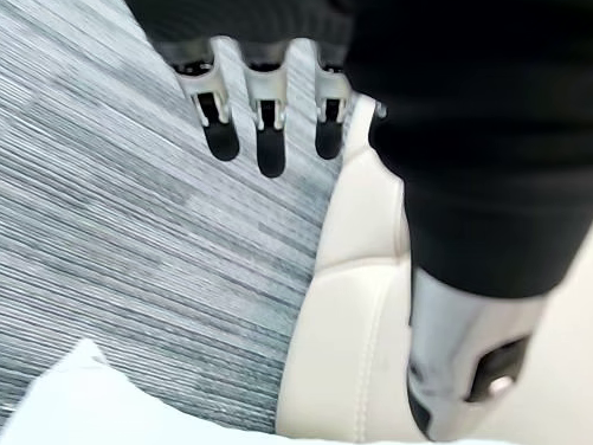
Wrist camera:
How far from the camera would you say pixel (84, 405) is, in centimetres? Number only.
26.7

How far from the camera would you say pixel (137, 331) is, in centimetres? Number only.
39.5

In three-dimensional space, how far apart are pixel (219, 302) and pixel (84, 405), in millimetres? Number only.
204

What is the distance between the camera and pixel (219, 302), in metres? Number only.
0.460

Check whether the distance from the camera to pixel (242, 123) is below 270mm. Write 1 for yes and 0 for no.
0

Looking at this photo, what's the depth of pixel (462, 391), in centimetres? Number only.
7.9

